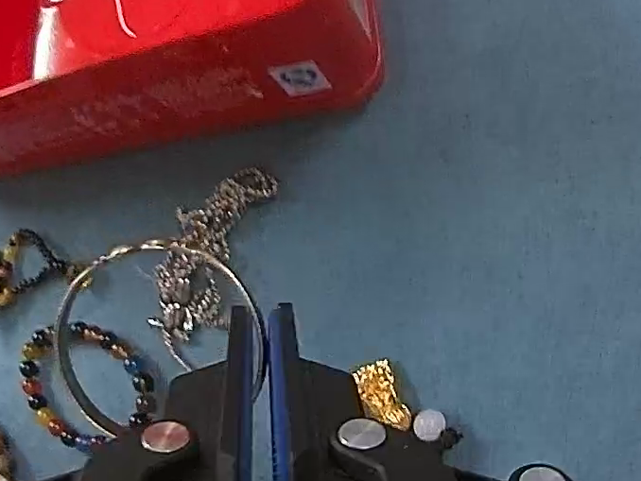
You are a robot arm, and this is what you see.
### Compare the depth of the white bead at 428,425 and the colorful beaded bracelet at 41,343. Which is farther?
the colorful beaded bracelet

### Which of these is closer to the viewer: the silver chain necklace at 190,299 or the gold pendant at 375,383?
the gold pendant

